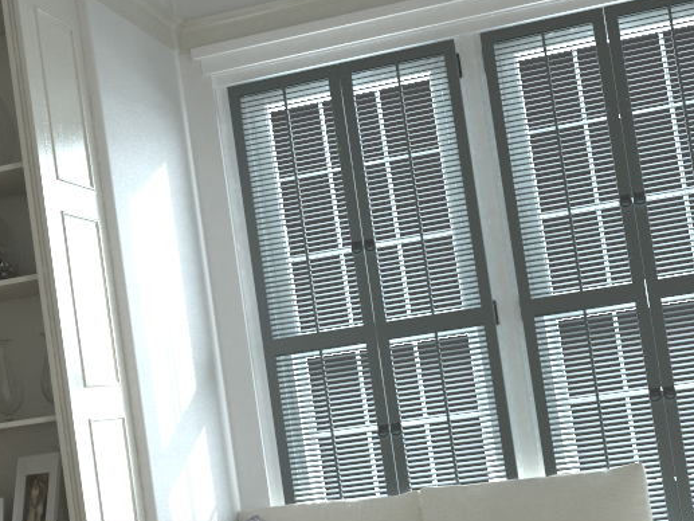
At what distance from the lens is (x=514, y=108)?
432 cm

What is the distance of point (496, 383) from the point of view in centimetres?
419

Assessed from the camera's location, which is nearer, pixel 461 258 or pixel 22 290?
pixel 22 290

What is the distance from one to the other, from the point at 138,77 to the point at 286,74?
0.59m

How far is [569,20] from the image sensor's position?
4229 millimetres

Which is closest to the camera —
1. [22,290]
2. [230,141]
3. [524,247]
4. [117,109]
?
[22,290]

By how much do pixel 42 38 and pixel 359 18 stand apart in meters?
1.30

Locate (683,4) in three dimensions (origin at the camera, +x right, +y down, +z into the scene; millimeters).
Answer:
(1145, -866, 4141)

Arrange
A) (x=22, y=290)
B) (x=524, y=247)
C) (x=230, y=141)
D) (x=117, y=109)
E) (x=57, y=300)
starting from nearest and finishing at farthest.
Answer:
(x=57, y=300) → (x=22, y=290) → (x=117, y=109) → (x=524, y=247) → (x=230, y=141)

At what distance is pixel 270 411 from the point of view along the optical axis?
443 centimetres

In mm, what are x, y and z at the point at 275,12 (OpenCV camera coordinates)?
(-266, -917, 4502)

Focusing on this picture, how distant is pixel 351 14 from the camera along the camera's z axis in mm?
4411

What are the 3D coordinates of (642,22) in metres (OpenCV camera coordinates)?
(1.03, -0.83, 4.24)

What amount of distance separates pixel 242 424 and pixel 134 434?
80cm

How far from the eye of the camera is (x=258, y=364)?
176 inches

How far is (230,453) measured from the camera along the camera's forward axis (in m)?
4.37

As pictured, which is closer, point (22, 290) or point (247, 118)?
point (22, 290)

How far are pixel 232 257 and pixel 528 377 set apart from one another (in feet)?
3.88

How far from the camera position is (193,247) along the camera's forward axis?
14.3ft

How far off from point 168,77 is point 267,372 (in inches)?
45.1

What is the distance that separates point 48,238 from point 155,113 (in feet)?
3.29

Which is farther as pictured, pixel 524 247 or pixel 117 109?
pixel 524 247

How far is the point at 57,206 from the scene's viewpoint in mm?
3426
